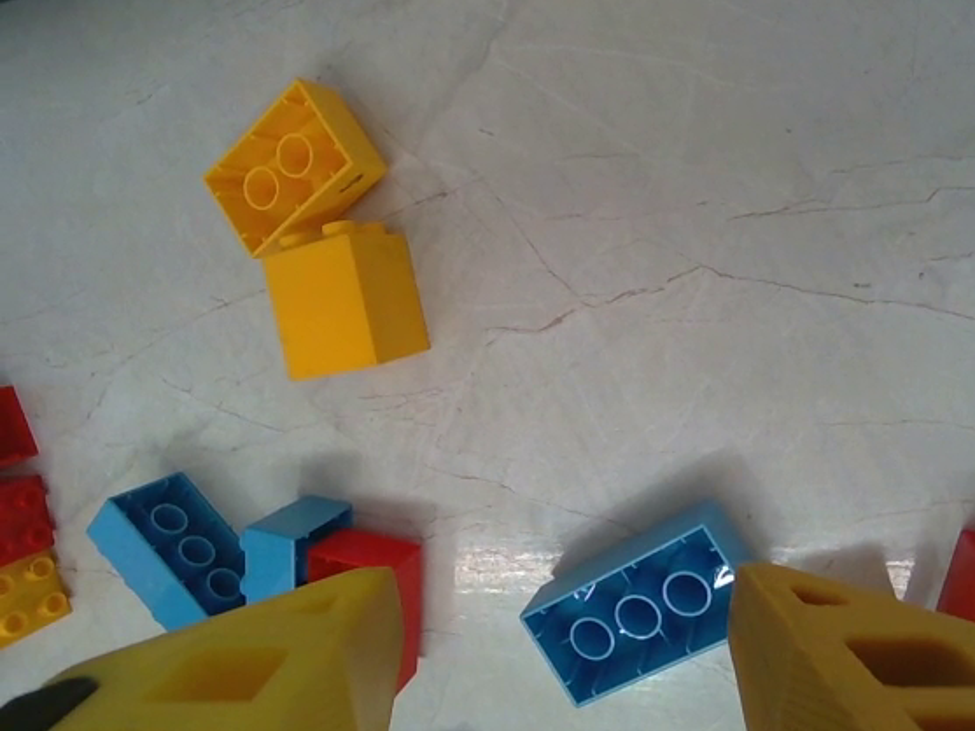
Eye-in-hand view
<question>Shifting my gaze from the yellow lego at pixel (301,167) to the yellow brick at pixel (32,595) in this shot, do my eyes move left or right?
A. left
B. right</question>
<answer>A.</answer>
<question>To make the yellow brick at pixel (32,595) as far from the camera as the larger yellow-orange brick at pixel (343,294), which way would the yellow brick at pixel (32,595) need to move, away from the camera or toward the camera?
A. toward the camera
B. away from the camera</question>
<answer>A.</answer>
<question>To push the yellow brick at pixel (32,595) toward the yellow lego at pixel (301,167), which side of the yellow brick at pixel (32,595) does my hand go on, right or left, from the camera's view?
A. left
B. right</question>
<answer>A.</answer>
